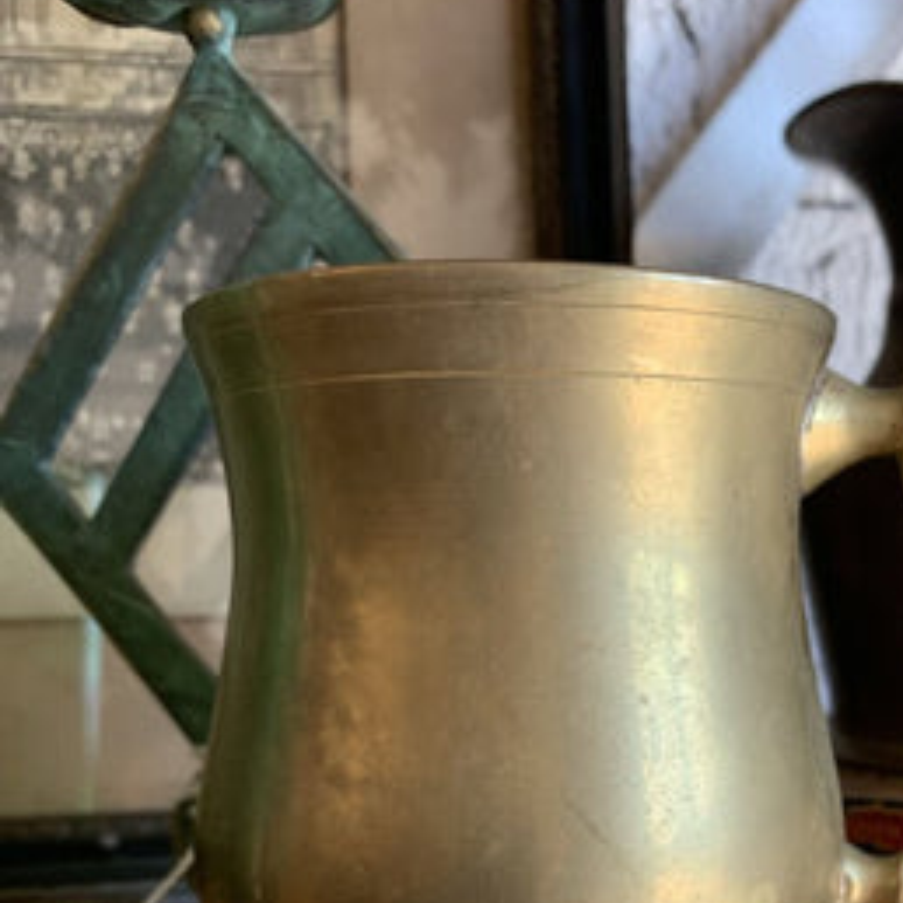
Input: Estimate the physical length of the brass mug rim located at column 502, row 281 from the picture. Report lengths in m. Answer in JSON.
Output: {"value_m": 0.077}
